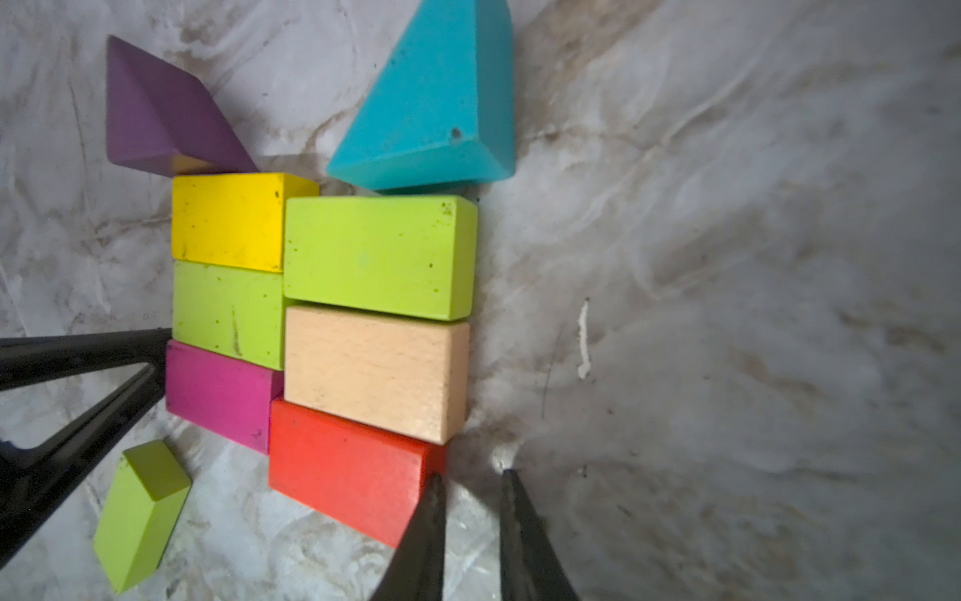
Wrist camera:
Query: the depth at the red block at (355,470) (cm)? Number only.
Result: 9.8
Query: I'm wondering how far the teal triangle at (432,130) is from the red block at (355,470). Use cm. Number only.
Result: 8.8
Query: How broad is the tan block at (372,368) (cm)? Number only.
Result: 3.0
Query: Please compare the teal triangle and the magenta block at (221,391) and say which is nearer to the camera.
Result: teal triangle
